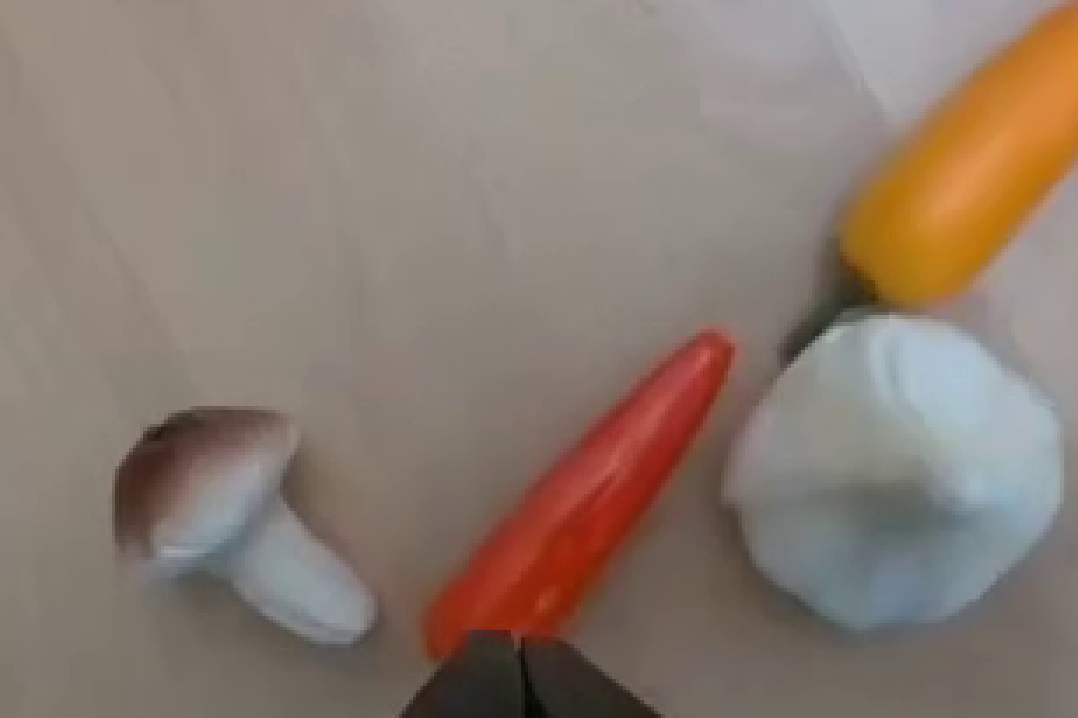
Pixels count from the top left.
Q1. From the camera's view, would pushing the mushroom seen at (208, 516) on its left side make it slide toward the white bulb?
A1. yes

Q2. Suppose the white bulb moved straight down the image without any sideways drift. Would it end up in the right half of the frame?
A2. yes

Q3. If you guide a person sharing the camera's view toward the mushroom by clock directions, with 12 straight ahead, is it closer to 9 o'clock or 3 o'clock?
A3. 9 o'clock

